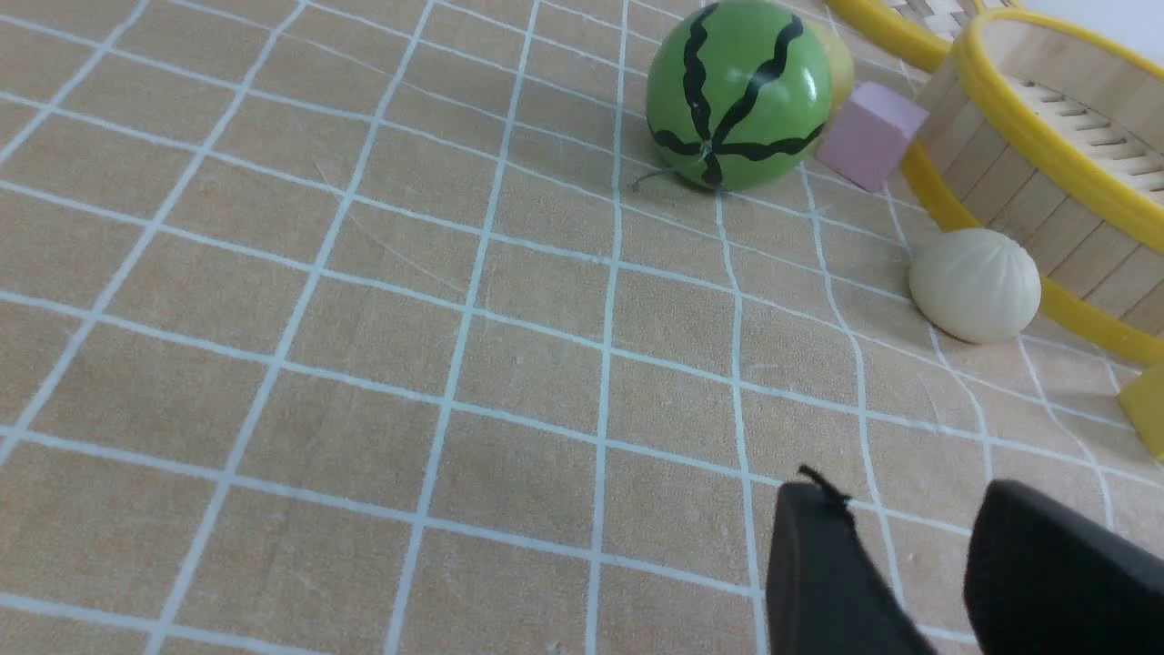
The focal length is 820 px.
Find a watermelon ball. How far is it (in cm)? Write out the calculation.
Position in the image: (737, 80)
Edge pixels: (647, 94), (830, 94)
Apparent size = 830 - 647 = 183 px
Physical size ≈ 7.0 cm
Distance from the camera = focal length · physical size / apparent size = 820 · 7.0 / 183 = 31.4 cm
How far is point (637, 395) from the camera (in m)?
0.26
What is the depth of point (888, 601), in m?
0.09
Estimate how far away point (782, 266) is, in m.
0.34
